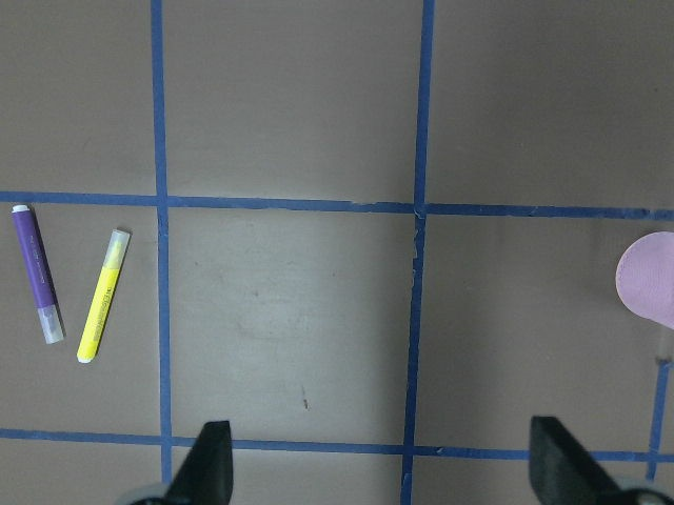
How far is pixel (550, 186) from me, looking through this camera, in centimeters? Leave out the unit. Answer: 44.8
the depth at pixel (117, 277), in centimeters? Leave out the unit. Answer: 46.7
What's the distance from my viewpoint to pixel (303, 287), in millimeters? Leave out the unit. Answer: 465
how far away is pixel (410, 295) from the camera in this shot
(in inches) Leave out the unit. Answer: 18.3
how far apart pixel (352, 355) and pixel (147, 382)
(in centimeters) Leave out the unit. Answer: 20.3
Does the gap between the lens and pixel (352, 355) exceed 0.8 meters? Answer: no
